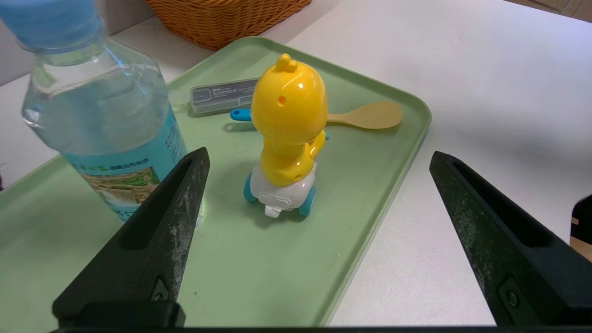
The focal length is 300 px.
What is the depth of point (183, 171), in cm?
10.3
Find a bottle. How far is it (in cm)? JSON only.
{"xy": [101, 116], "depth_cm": 13.7}
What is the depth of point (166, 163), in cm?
17.7
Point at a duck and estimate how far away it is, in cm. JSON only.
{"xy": [286, 125], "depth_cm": 17.9}
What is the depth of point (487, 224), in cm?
8.4
